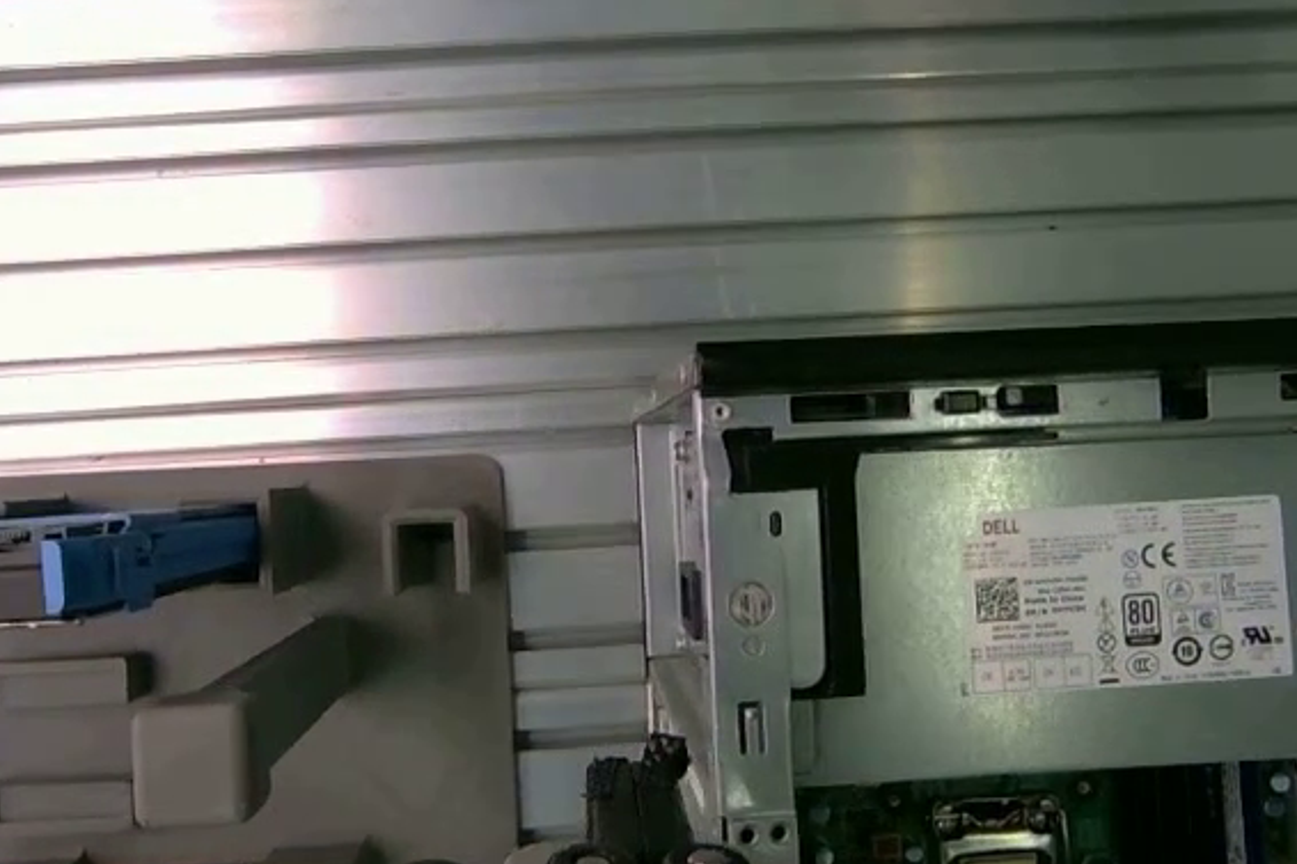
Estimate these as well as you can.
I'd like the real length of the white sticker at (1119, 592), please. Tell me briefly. Somewhere around 0.075 m.
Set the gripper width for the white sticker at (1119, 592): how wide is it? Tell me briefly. roughly 0.042 m
